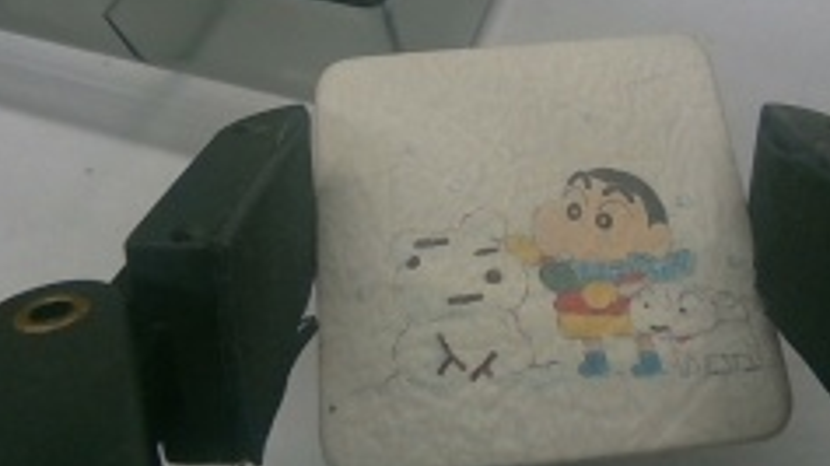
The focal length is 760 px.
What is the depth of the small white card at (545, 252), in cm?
9.0
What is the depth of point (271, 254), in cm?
7.7
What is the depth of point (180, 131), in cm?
16.0
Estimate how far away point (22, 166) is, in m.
0.159
